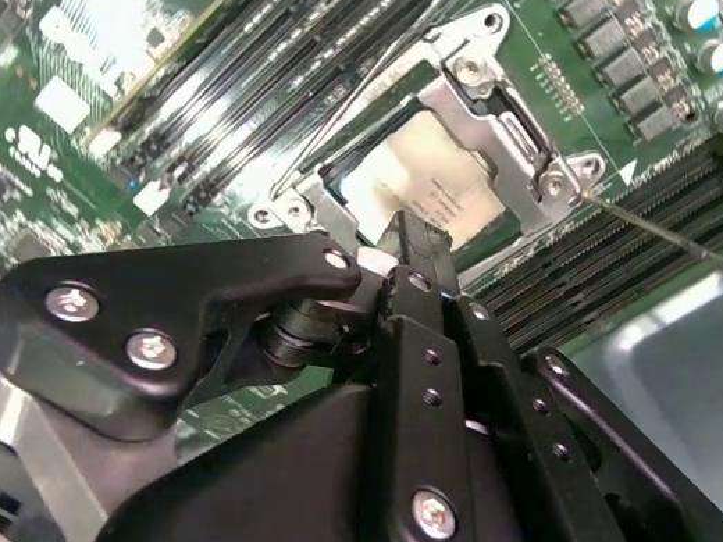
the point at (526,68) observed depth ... 16.5 cm
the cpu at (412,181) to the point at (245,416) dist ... 13.0 cm
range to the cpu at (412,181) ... 17.6 cm
